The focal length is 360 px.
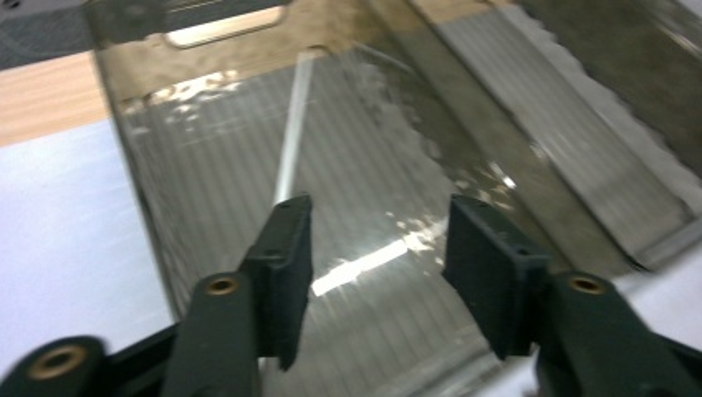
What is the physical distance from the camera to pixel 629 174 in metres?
0.27

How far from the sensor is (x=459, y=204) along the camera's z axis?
0.10 meters

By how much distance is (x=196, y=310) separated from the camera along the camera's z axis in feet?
0.20

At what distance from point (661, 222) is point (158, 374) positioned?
32.2 centimetres

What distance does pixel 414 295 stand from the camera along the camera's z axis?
0.702ft

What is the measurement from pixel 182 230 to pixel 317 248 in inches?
3.23

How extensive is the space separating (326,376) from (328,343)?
0.65 inches

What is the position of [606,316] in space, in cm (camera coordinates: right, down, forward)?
(4.2, 1.9, 5.8)

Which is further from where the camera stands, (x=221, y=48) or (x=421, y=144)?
(x=221, y=48)

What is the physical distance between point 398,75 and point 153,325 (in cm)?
19.9

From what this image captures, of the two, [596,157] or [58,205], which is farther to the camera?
[596,157]

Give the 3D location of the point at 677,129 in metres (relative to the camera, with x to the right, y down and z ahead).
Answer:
(0.229, -0.049, 0.249)

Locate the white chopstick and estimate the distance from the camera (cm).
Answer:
(292, 149), 25.1 cm

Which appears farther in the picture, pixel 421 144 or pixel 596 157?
pixel 596 157

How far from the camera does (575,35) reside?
0.950ft

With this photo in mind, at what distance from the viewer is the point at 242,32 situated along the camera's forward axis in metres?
0.26

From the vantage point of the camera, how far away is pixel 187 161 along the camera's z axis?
0.786ft

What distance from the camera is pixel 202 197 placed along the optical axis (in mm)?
229
